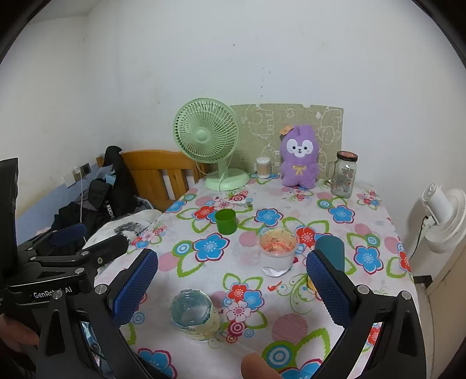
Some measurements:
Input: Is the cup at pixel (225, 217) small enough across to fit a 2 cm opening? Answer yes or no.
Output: No
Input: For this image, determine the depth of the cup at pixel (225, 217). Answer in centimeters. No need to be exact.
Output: 45 cm
